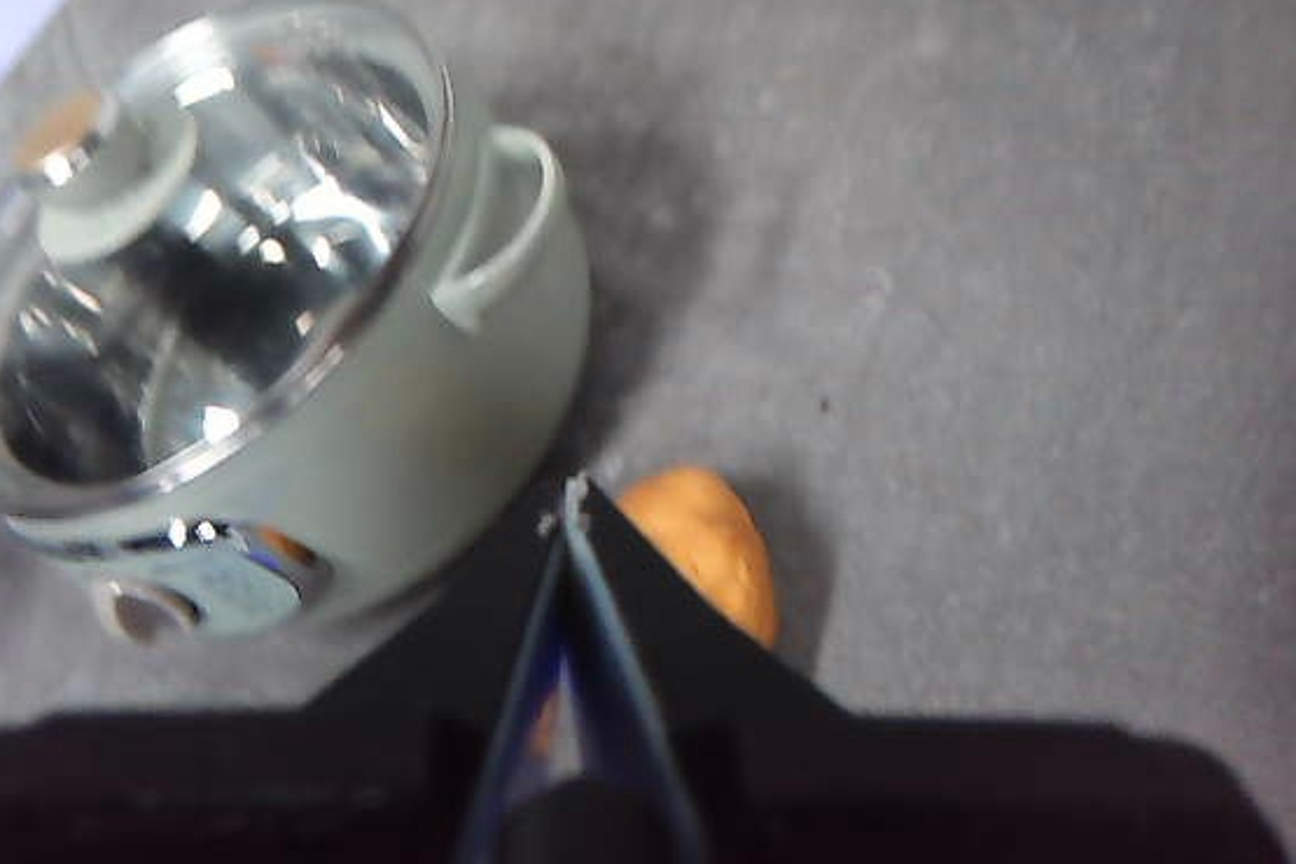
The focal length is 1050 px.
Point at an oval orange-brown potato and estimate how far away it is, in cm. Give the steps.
Position in the image: (685, 512)
Edges: (654, 476), (776, 605)
Apparent size = √((776 - 654)² + (605 - 476)²) = 178 px
True size ≈ 5.6 cm
Depth = focal length × true size / apparent size = 1050 × 5.6 / 178 = 33.0 cm
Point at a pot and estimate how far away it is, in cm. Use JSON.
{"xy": [255, 353], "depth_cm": 49.7}
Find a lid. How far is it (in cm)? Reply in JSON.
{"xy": [204, 220], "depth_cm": 48.3}
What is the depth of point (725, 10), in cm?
54.2
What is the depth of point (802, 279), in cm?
43.2
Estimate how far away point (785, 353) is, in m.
0.417
